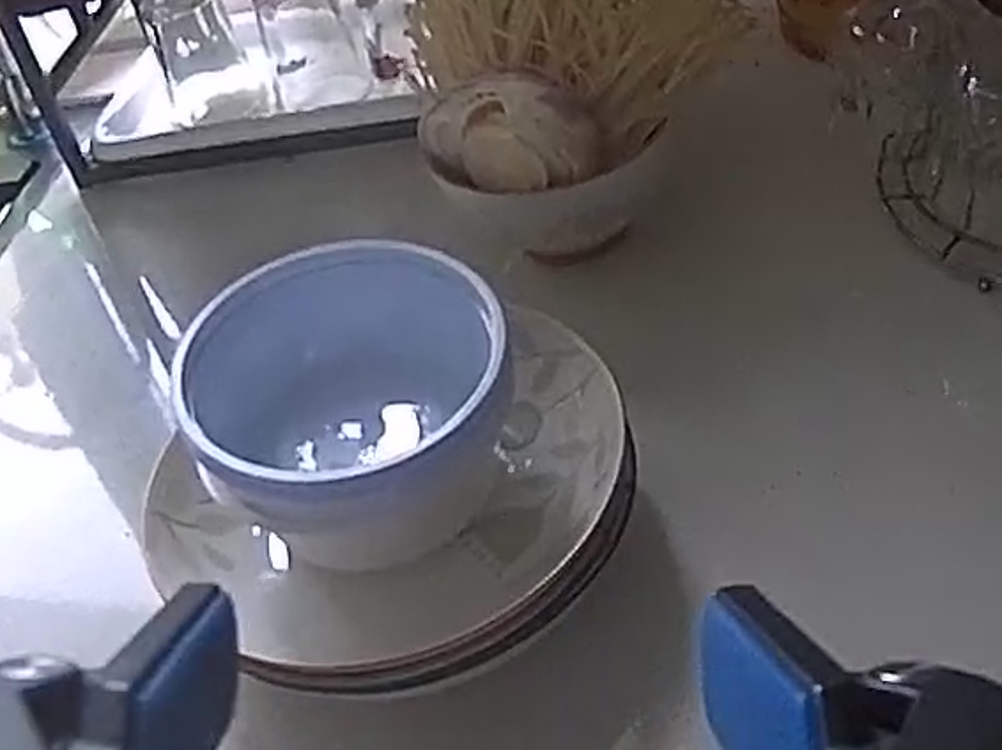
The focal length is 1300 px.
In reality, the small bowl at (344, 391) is 5 inches wide.
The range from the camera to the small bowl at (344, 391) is 20 inches.
